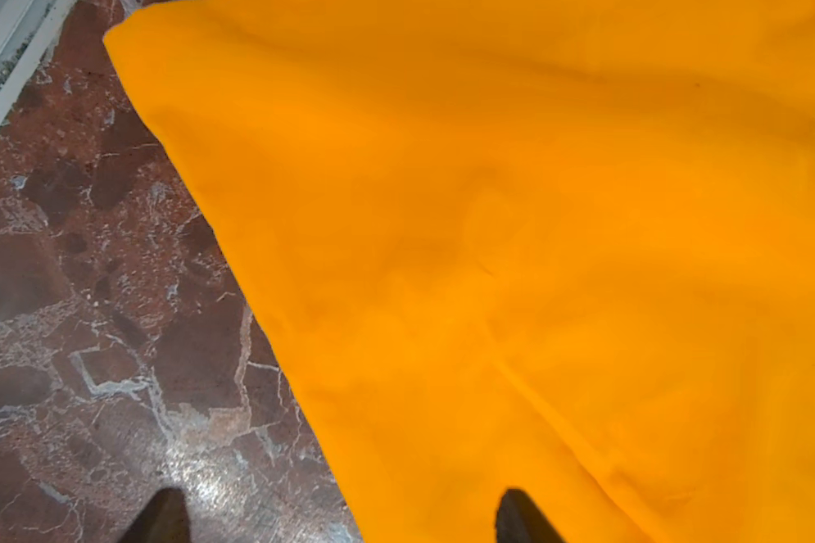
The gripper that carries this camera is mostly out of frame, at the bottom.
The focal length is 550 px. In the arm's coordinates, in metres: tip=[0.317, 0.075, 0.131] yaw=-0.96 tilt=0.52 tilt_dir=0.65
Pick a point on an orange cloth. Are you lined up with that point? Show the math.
Orange cloth: at (654, 156)
Where the gripper would land: (348, 370)
Gap right in the image ≈ 0.108 m
Gap up in the image ≈ 0.074 m
Image right, in the arm's axes = (cos(yaw), sin(yaw)) = (cos(-0.96), sin(-0.96)) = (0.574, -0.819)
Image up, in the arm's axes = (-sin(yaw), cos(yaw)) = (0.819, 0.574)
Move = gap right * image right + gap up * image up = 0.108 * (0.574, -0.819) + 0.074 * (0.819, 0.574) = (0.123, -0.046) m
New position = tip + move = (0.317, 0.075) + (0.123, -0.046) = (0.440, 0.029) m
Distance to move = sqrt(0.123^2 + (-0.046)^2) = 0.131 m
Lined up (within 0.02 m)? 0.131 >= 0.02, so no
